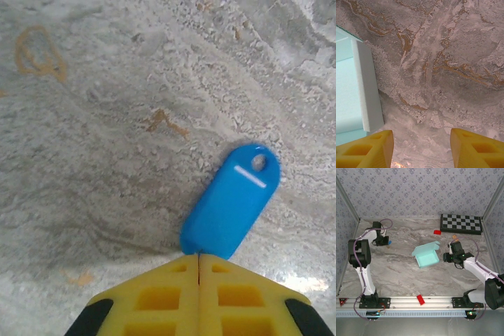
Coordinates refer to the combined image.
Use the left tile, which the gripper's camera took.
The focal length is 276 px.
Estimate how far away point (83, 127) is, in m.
0.088
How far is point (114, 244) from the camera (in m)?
0.098
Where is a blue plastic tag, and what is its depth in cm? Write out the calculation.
Location: (230, 202)
Opposite edges: (207, 187), (255, 220)
Apparent span = sqrt((255 - 207)^2 + (220 - 187)^2) = 58 px
Actual span ≈ 2.2 cm
Distance = focal length * actual span / apparent span = 276 * 2.2 / 58 = 10.5 cm
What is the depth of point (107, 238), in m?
0.097
